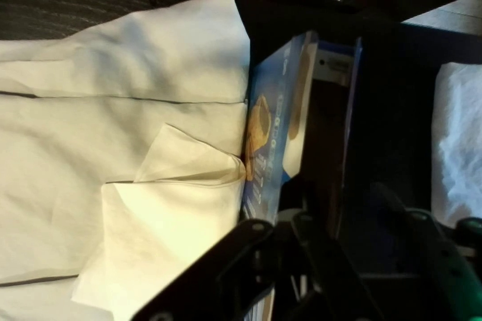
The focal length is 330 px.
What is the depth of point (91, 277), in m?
0.269
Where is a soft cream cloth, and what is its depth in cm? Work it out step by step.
Location: (170, 211)
Edges: (73, 298), (223, 152)
Apparent size = √((223 - 73)² + (298 - 152)²) = 209 px
Actual size ≈ 17.0 cm
Distance = focal length × actual size / apparent size = 330 × 17.0 / 209 = 26.8 cm
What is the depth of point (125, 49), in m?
0.256
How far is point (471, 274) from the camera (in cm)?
8.8
